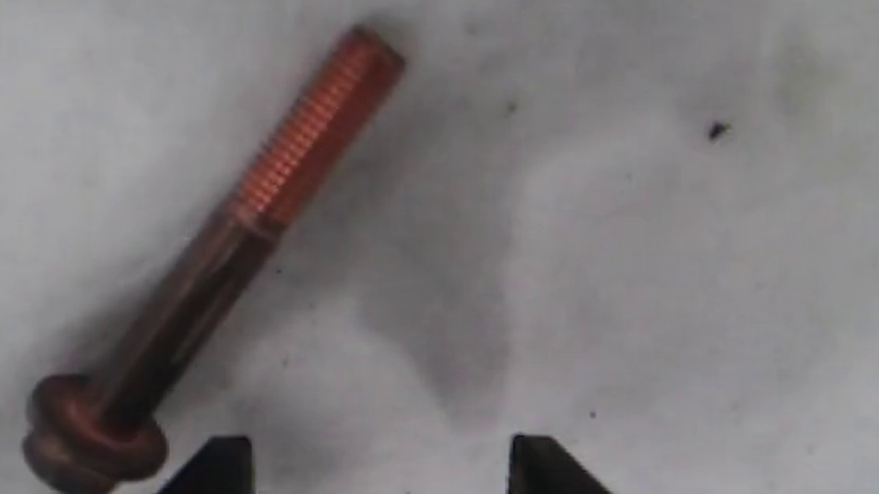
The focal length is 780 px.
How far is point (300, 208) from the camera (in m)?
0.11
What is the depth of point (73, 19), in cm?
10.0
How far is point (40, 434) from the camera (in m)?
0.11
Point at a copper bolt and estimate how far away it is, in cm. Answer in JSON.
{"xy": [95, 439], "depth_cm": 11.3}
